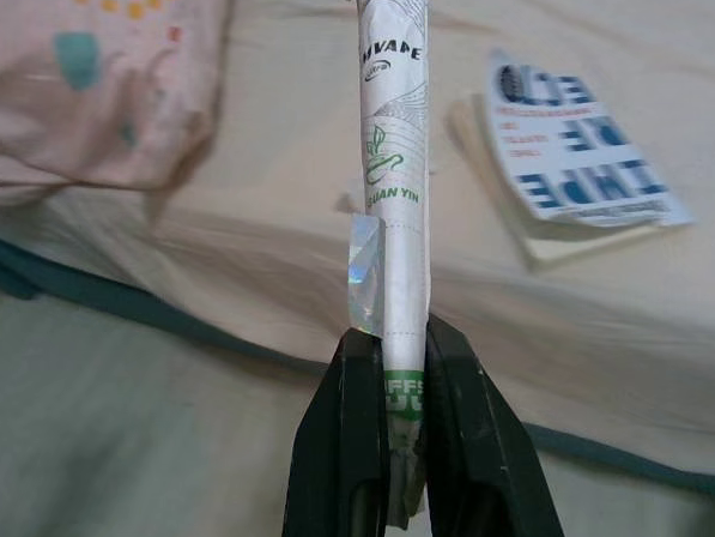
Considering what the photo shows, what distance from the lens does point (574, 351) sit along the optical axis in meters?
0.39

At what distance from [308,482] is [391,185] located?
60 mm

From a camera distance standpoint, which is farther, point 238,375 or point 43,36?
point 238,375

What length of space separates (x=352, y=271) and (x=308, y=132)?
1.301 ft

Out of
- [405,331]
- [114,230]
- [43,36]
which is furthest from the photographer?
[114,230]

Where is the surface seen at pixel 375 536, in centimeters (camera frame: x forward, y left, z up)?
(6.7, -0.2, -3.7)

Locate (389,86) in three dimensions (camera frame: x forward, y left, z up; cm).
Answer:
(11.0, -0.7, 4.1)

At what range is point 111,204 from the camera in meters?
0.44

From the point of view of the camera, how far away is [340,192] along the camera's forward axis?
431mm

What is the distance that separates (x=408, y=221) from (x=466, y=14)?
0.53 metres

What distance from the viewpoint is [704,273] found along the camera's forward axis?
0.35m

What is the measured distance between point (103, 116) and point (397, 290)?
1.253 ft

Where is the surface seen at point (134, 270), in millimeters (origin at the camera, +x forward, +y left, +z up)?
(494, 230, -2)

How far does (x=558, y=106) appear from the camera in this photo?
456 mm

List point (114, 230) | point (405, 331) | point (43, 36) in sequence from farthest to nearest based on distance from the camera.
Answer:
point (114, 230)
point (43, 36)
point (405, 331)

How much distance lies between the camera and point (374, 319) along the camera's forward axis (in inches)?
3.51

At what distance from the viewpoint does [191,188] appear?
41.9 cm

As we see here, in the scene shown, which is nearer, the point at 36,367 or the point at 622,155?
the point at 622,155

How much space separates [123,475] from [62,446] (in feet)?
0.41

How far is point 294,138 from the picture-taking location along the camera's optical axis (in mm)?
462

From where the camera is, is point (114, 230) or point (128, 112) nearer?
point (128, 112)

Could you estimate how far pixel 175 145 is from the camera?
0.38m

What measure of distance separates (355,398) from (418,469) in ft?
0.07
